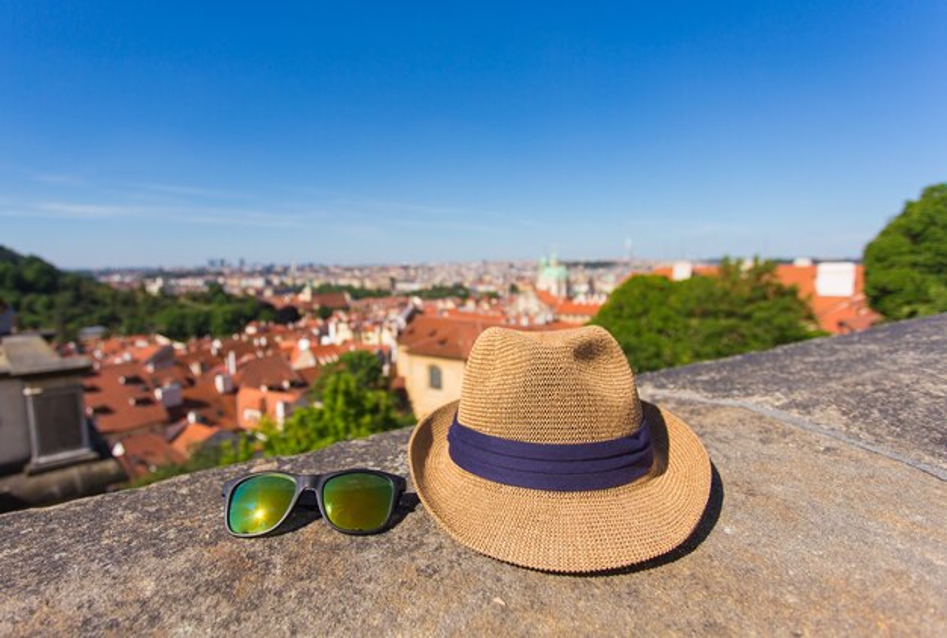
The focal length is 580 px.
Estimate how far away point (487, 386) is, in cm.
48.7
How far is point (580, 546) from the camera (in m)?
0.42
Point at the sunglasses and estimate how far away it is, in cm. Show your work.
Location: (332, 498)
Edge pixels: (226, 505), (400, 496)
Apparent size = √((400 − 226)² + (505 − 496)²) = 174 px
Actual size ≈ 14.4 cm
Distance = focal length × actual size ÷ apparent size = 580 × 14.4 ÷ 174 = 48.0 cm
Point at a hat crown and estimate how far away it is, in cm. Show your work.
Location: (549, 387)
Edge pixels: (463, 381), (637, 392)
Apparent size = √((637 − 463)² + (392 − 381)²) = 174 px
Actual size ≈ 14.4 cm
Distance = focal length × actual size ÷ apparent size = 580 × 14.4 ÷ 174 = 48.0 cm
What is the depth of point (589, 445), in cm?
46.4
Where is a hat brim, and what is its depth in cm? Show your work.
Location: (566, 513)
Edge pixels: (421, 501), (705, 507)
Apparent size = √((705 − 421)² + (507 − 501)²) = 284 px
Actual size ≈ 22.2 cm
Distance = focal length × actual size ÷ apparent size = 580 × 22.2 ÷ 284 = 45.3 cm
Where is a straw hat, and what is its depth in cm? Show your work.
Location: (557, 457)
Edge pixels: (421, 421), (705, 502)
Apparent size = √((705 − 421)² + (502 − 421)²) = 295 px
Actual size ≈ 23.9 cm
Distance = focal length × actual size ÷ apparent size = 580 × 23.9 ÷ 295 = 47.0 cm
